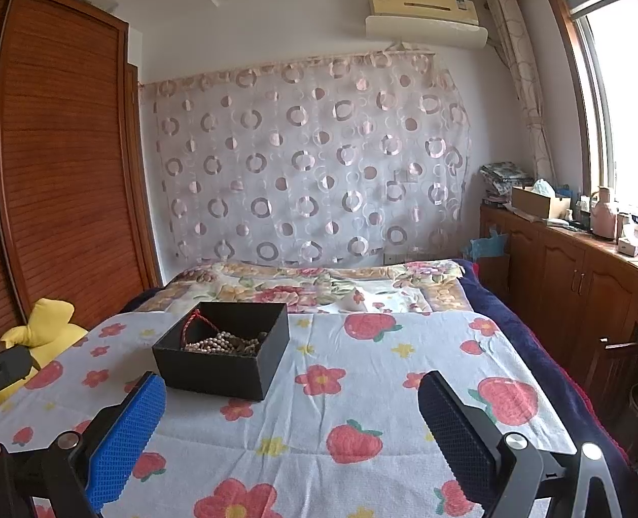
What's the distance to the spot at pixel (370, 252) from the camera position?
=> Approx. 2227 mm
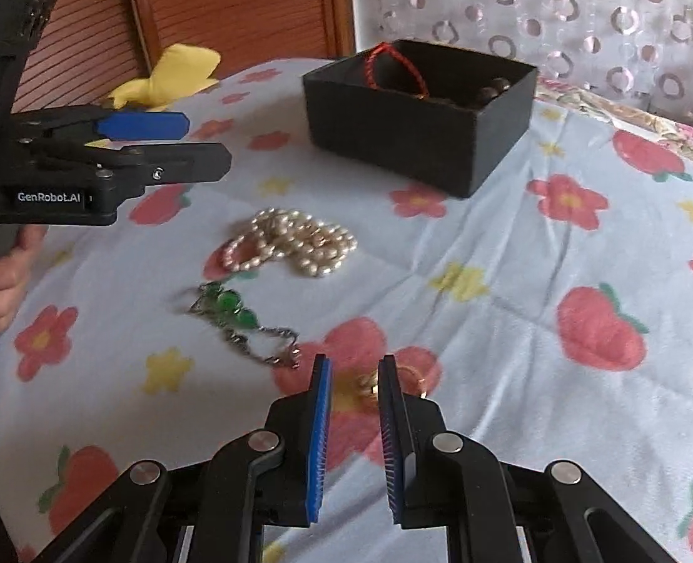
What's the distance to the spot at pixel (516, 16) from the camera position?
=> Approx. 1471 mm
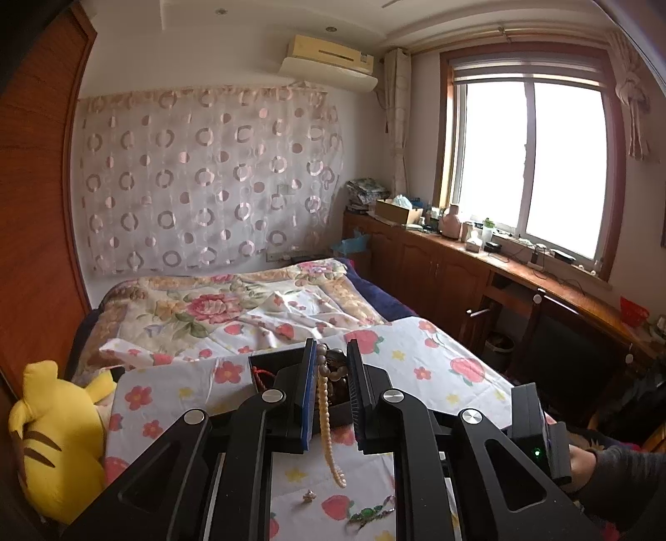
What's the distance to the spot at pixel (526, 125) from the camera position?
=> Approx. 1169 mm
